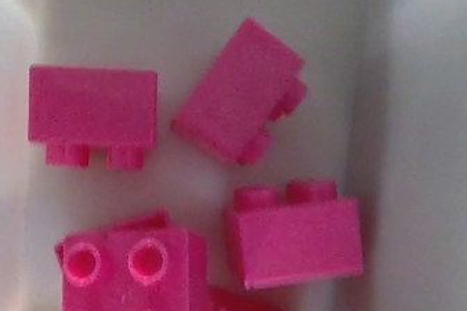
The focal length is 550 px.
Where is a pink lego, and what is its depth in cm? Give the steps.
Location: (83, 108)
Endpoints: (29, 115), (156, 121)
Apparent size = √((156 − 29)² + (121 − 115)²) = 127 px
True size ≈ 3.1 cm
Distance = focal length × true size / apparent size = 550 × 3.1 / 127 = 13.4 cm
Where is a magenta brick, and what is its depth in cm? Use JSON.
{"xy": [136, 284], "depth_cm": 12.4}
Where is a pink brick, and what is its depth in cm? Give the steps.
Location: (249, 87)
Endpoints: (208, 151), (283, 44)
Apparent size = √((283 − 208)² + (151 − 44)²) = 131 px
True size ≈ 3.3 cm
Distance = focal length × true size / apparent size = 550 × 3.3 / 131 = 13.9 cm
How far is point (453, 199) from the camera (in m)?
0.11
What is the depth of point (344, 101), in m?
0.17
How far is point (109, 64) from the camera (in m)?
0.16
